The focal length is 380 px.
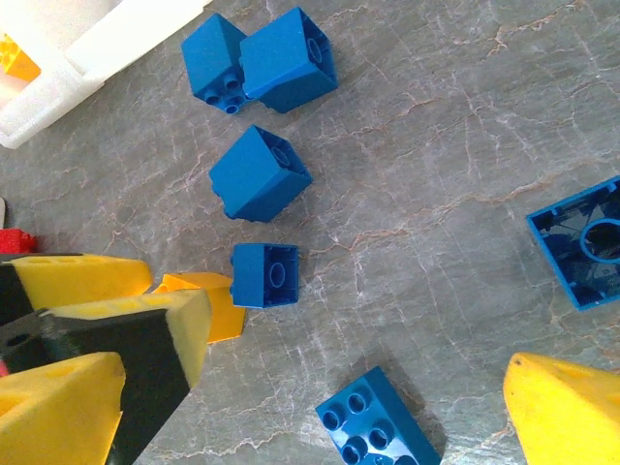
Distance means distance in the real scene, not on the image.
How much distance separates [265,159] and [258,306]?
2.84 inches

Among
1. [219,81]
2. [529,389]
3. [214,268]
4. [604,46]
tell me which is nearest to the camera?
[529,389]

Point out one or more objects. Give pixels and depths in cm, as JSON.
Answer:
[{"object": "blue brick", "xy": [377, 426], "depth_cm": 15.9}]

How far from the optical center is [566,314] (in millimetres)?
146

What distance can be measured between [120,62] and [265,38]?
0.132 metres

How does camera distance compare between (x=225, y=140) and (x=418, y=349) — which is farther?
(x=225, y=140)

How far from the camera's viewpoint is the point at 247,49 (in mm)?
199

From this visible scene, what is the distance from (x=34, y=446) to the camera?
0.214 feet

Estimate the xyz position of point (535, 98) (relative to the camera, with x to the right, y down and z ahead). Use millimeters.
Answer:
(93, -55, 157)

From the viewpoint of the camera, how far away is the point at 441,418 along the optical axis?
0.166 m

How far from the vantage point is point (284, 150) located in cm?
20.8

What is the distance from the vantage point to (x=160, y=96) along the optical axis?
284mm

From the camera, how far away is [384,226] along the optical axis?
0.612 ft

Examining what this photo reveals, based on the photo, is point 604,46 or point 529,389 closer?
point 529,389

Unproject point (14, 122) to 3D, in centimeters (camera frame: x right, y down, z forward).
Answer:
(-25.7, -9.1, 32.1)

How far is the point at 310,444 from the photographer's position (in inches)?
7.79

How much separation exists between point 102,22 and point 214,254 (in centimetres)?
17.0

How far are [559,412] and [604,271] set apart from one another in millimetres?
89
